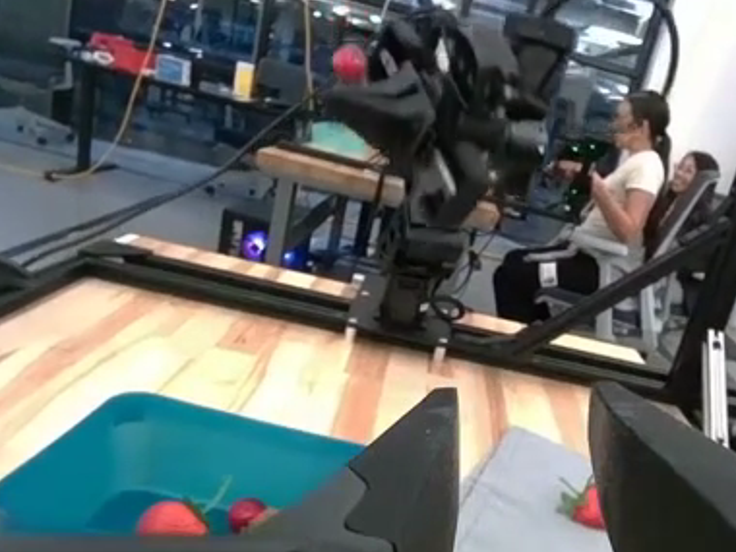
Of the table at (361, 179) and point (177, 322), the camera is closer to point (177, 322).
The z-distance from the camera to point (134, 492) is 0.43 m.
The image puts point (103, 308) at a depth of 0.69 m.
Point (483, 496) lies at a distance from the table at (361, 179) of about 1.61 m.
Looking at point (483, 496) and point (169, 6), what sits nearer the lens is point (483, 496).
Point (202, 92) is at a depth of 3.84 m.
The camera sees point (119, 113) at a depth of 4.23 m.
Straight-line distance, point (103, 308) to point (134, 492): 0.31 m.
